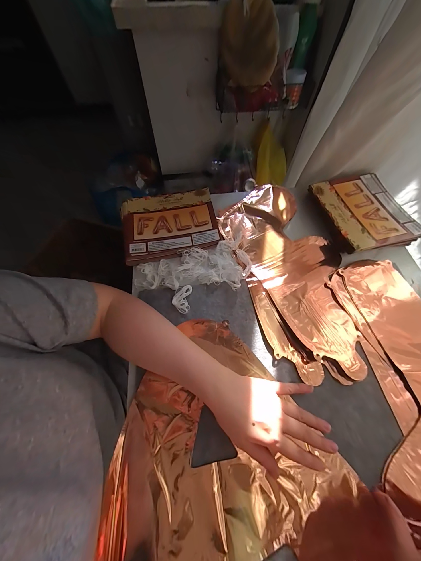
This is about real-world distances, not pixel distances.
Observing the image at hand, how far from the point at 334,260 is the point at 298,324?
175 millimetres

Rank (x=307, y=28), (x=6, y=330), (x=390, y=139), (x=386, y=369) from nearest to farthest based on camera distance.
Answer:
1. (x=6, y=330)
2. (x=386, y=369)
3. (x=390, y=139)
4. (x=307, y=28)

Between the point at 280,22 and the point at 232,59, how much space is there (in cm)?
15.6

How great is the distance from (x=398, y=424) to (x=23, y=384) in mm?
493

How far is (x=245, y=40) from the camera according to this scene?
61.9 cm

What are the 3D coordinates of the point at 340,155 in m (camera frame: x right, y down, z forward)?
(0.282, -0.272, 0.444)

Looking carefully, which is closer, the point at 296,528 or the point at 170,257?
the point at 296,528

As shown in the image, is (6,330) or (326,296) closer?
(6,330)

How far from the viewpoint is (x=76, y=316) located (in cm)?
28.0

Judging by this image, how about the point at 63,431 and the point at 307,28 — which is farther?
the point at 307,28

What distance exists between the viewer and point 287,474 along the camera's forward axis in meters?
0.278

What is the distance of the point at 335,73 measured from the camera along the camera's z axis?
49.3 cm

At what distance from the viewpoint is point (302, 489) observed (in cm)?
26.8

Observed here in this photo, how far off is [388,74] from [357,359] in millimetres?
440

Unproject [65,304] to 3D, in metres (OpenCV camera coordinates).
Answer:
(-0.189, 0.031, 0.266)

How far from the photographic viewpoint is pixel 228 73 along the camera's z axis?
0.699 meters

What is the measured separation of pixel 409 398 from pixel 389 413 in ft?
0.140

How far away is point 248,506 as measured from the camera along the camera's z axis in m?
0.262

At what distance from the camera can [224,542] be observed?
246 mm

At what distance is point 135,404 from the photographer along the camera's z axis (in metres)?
0.314

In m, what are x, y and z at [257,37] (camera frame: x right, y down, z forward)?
(0.142, -0.738, 0.621)

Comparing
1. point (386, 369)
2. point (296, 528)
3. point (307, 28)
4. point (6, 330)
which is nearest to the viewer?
point (6, 330)

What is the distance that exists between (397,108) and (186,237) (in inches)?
16.70
